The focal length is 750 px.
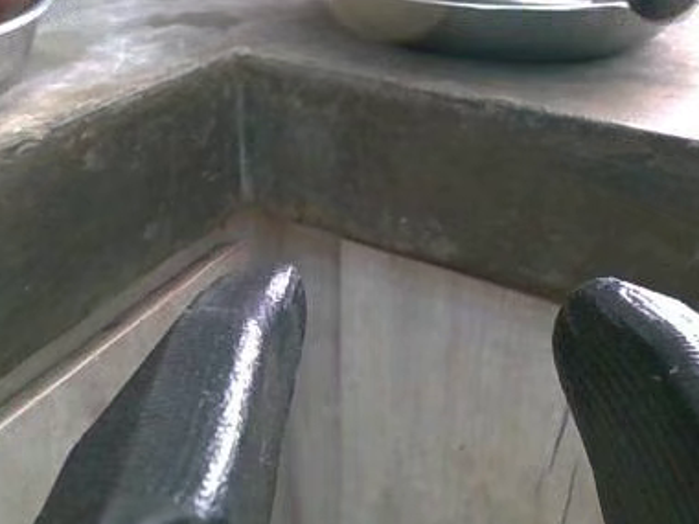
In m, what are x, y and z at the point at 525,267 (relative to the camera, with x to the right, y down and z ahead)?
(0.071, 0.002, 0.300)

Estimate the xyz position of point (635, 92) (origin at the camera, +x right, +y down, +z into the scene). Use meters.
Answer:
(0.110, -0.065, 0.280)

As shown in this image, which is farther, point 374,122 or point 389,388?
point 389,388

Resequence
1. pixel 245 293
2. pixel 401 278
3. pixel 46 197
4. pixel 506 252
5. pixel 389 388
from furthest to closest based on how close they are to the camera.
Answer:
pixel 389 388
pixel 401 278
pixel 506 252
pixel 46 197
pixel 245 293

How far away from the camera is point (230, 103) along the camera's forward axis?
327 mm

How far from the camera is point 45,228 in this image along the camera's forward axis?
25.9 centimetres

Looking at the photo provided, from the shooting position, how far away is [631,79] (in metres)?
0.29

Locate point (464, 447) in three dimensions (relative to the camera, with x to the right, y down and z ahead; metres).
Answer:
(0.062, 0.099, 0.404)

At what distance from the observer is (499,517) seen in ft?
1.38

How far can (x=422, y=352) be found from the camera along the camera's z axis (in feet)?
1.25

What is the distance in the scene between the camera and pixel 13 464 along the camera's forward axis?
28.2 centimetres

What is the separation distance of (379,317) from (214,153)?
118 mm

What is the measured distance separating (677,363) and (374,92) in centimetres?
23.7

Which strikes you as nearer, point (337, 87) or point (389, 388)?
point (337, 87)

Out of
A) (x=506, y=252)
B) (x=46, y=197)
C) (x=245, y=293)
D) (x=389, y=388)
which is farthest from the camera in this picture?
(x=389, y=388)

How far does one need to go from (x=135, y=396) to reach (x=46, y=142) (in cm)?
20.4

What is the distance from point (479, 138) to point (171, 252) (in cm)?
14.0

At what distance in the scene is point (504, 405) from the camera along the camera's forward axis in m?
0.37

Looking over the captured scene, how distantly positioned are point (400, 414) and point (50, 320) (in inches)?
8.11

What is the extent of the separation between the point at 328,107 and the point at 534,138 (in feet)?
0.29

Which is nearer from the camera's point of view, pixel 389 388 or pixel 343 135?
pixel 343 135

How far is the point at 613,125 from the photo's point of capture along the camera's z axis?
10.00 inches

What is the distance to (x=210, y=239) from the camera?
1.147ft
